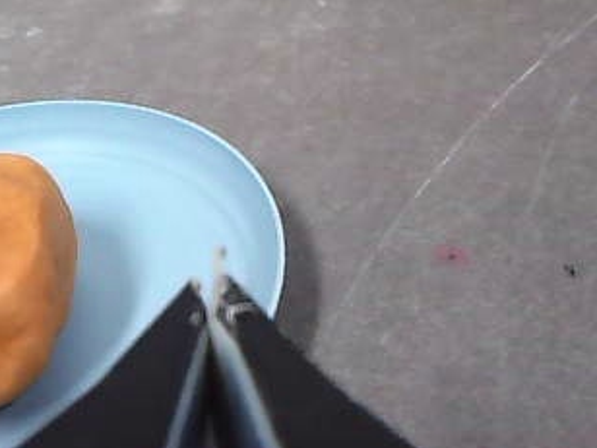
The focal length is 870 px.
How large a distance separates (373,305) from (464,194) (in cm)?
6.6

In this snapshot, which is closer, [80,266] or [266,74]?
[80,266]

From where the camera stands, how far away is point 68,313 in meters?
0.29

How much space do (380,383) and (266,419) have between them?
7.17 inches

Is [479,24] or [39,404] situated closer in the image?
[39,404]

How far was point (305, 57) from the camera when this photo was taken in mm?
417

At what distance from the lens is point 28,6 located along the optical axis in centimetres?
48.3

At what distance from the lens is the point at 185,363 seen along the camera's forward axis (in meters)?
0.10

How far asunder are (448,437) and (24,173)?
147 mm

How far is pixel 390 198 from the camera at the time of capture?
1.090 ft

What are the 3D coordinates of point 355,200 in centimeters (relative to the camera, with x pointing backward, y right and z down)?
(-33.4, 2.1, -0.9)

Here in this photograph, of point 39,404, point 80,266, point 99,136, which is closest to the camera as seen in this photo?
point 39,404

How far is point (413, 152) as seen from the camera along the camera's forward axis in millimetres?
353

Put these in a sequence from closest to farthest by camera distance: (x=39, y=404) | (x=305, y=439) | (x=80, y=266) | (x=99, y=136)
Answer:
(x=305, y=439)
(x=39, y=404)
(x=80, y=266)
(x=99, y=136)

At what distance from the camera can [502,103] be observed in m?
0.37

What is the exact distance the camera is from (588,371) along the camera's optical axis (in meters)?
0.27

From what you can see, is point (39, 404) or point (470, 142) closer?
point (39, 404)

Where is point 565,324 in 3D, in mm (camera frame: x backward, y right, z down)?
(-282, 81, 30)

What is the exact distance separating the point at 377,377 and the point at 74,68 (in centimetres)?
23.9

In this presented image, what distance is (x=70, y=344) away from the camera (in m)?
0.28

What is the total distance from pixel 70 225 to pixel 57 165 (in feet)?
0.23

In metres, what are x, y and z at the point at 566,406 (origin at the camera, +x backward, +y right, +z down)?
(-0.260, 0.074, 0.050)

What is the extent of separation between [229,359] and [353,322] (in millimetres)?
184
